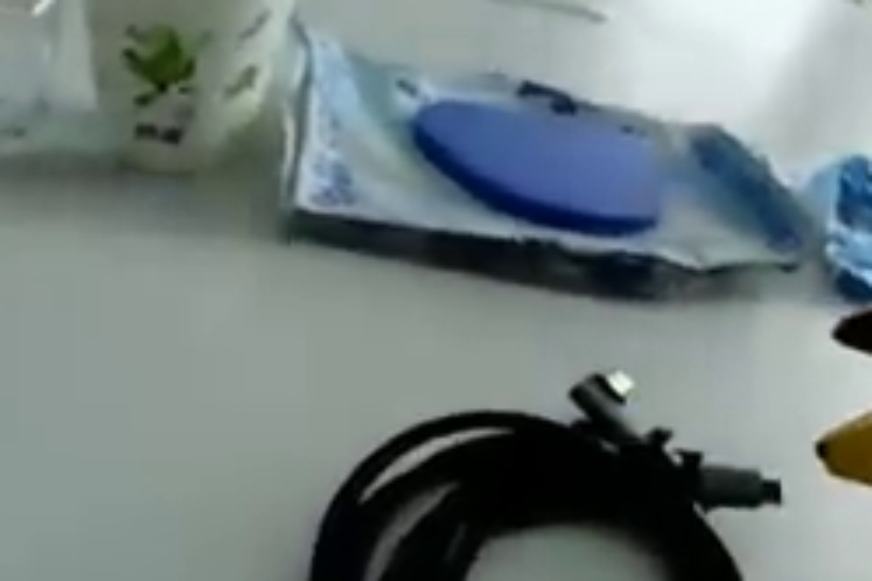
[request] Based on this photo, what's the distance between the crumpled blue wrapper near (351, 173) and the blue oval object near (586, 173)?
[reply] 0.094 m.
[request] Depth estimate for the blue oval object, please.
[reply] 0.269 m.
